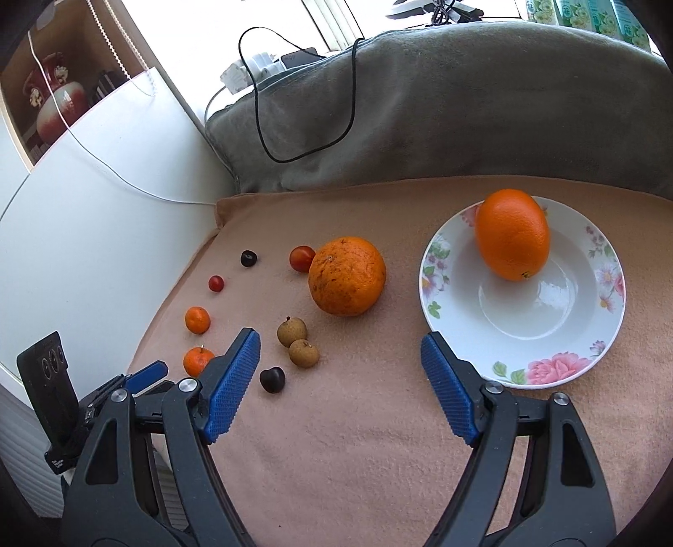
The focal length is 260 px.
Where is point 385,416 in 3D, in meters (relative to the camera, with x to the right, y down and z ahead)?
(0.034, 0.110, 0.164)

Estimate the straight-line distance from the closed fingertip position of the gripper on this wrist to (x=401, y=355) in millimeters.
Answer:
88

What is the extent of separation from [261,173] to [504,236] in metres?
0.43

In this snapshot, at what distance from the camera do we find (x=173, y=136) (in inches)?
15.07

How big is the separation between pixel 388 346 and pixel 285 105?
0.999 ft

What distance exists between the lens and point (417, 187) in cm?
30.3

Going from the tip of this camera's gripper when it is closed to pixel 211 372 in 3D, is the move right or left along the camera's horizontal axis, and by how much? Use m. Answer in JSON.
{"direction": "left", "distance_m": 0.046}

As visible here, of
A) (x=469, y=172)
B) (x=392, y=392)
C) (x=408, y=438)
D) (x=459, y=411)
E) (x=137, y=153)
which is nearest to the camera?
(x=459, y=411)

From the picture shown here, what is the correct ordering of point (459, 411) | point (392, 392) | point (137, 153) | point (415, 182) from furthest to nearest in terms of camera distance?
1. point (137, 153)
2. point (415, 182)
3. point (392, 392)
4. point (459, 411)

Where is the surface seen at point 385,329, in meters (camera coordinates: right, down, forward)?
(0.041, 0.055, 0.216)

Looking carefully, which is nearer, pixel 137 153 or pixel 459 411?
pixel 459 411

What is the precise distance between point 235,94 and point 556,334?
57.1cm

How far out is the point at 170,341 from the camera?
0.34 m

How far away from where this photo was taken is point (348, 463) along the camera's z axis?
5.82 inches

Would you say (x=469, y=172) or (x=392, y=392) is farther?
(x=469, y=172)

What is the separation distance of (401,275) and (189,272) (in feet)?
1.33

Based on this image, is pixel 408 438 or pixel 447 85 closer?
pixel 408 438

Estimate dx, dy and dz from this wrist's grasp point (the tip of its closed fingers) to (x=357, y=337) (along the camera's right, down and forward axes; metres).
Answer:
(0.016, 0.027, 0.094)

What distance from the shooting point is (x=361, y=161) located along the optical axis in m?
0.31

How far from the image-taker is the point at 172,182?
1.321ft

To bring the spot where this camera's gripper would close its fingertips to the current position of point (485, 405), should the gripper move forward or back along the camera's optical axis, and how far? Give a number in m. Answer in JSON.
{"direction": "back", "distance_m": 0.065}

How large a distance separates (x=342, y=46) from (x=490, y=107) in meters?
0.91

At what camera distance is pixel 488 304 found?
0.18m

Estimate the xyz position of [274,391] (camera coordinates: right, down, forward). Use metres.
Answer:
(-0.057, 0.112, 0.207)

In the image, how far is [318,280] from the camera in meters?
0.22

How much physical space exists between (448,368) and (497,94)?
0.24 metres

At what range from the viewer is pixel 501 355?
144 mm
